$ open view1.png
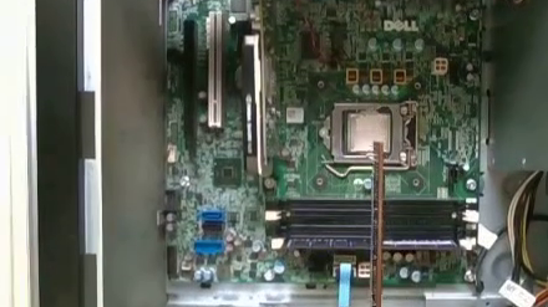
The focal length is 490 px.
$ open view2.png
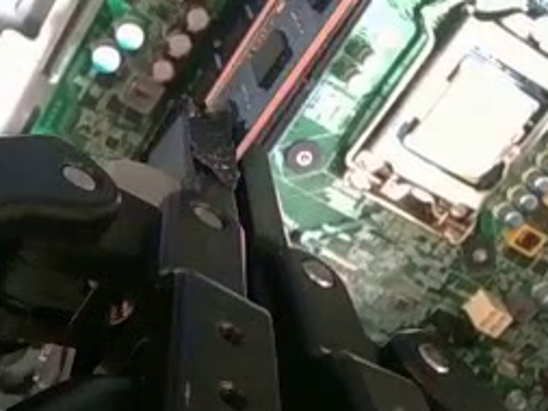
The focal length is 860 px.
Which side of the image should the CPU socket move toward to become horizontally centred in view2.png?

Left.

